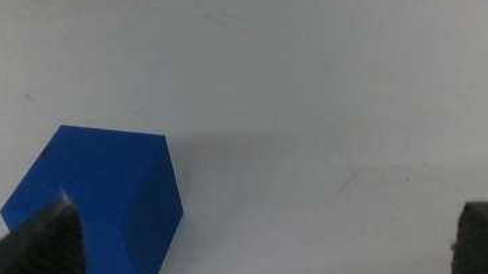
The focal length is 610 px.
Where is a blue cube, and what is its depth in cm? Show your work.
Pixel: (98, 166)
Opposite edges: (26, 175), (172, 234)
Size in pixels = √((172 - 26)² + (234 - 175)²) = 157 px
True size ≈ 6.7 cm
Depth = focal length · true size / size in pixels = 610 · 6.7 / 157 = 26.0 cm
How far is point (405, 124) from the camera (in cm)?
31.6
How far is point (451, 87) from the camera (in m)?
0.335
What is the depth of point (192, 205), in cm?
29.0
